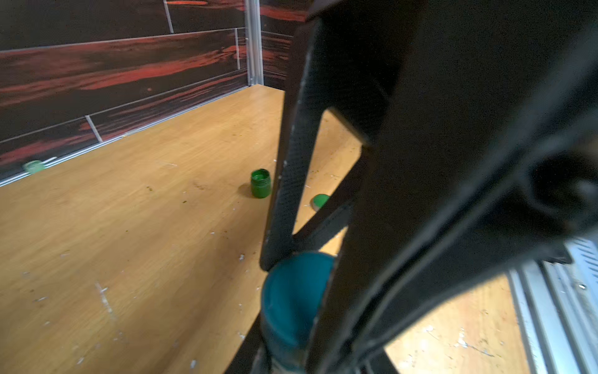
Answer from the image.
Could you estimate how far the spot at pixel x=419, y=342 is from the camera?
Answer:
21.3 centimetres.
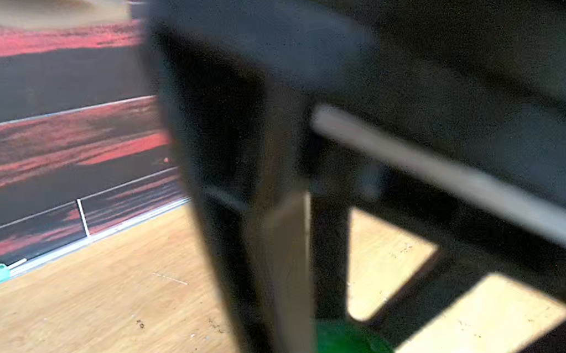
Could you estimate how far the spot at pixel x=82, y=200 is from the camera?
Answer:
52.3 centimetres.
